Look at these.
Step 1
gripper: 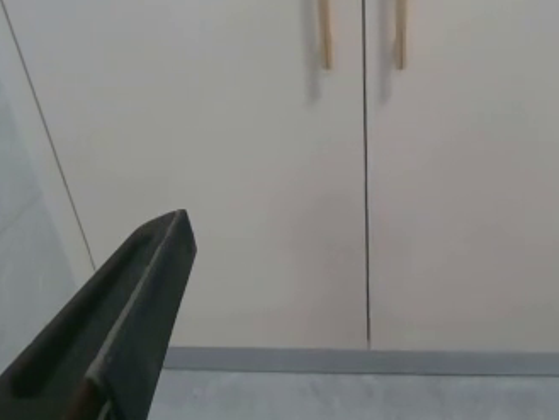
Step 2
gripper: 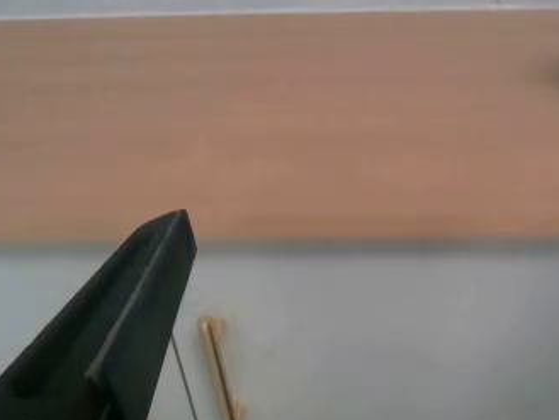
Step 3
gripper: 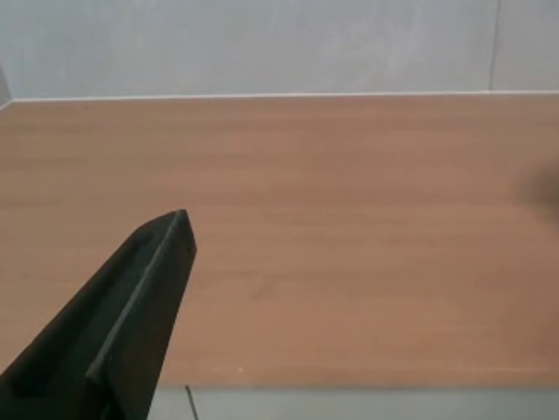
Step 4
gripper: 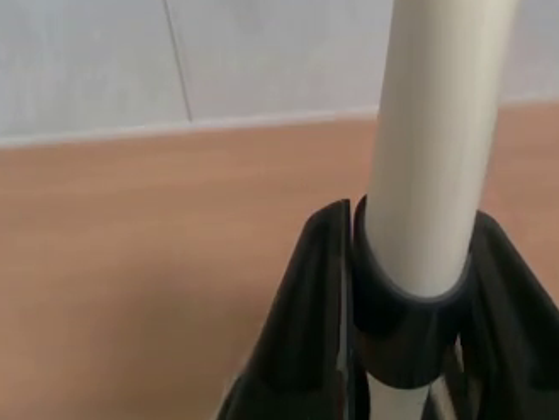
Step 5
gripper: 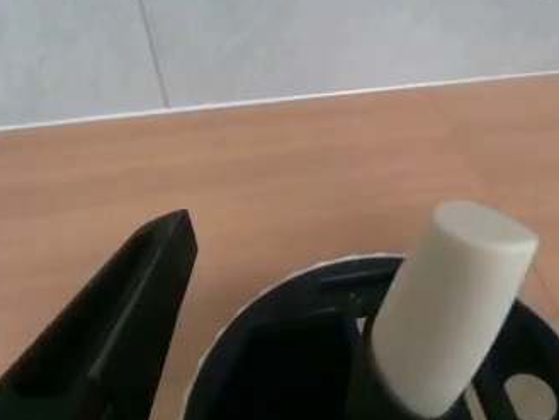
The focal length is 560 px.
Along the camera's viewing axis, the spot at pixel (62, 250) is 49 centimetres out.
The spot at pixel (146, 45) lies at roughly 62 centimetres from the camera.
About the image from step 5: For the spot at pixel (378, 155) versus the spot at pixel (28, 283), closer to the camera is the spot at pixel (28, 283).
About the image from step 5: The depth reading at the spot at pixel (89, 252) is 49 centimetres.
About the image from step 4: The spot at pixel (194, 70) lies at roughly 63 centimetres from the camera.
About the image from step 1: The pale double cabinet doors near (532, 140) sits 65 centimetres from the camera.
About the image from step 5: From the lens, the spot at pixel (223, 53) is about 64 centimetres away.
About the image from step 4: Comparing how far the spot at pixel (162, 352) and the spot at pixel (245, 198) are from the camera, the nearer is the spot at pixel (162, 352).
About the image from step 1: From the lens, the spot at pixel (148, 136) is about 73 centimetres away.
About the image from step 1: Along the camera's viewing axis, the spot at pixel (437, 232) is 75 centimetres out.
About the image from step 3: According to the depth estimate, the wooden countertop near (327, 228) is 55 centimetres from the camera.
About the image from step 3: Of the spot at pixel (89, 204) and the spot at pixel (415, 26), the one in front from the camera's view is the spot at pixel (89, 204).
